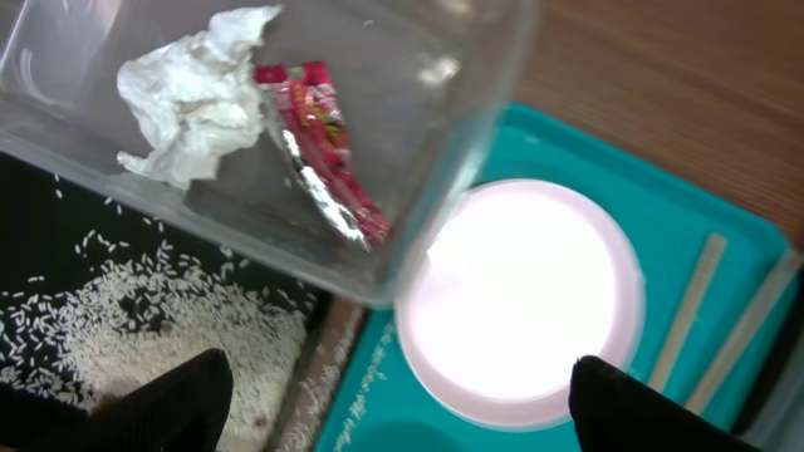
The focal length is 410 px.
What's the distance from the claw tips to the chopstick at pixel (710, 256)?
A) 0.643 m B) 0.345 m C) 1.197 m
B
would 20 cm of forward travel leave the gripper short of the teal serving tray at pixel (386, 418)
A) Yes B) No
B
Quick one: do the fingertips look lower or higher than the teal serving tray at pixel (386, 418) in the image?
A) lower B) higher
B
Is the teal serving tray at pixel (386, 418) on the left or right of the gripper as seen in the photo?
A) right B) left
B
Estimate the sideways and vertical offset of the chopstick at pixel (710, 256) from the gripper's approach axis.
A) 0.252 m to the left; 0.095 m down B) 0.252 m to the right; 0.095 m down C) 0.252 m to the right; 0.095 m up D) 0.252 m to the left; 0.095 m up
B
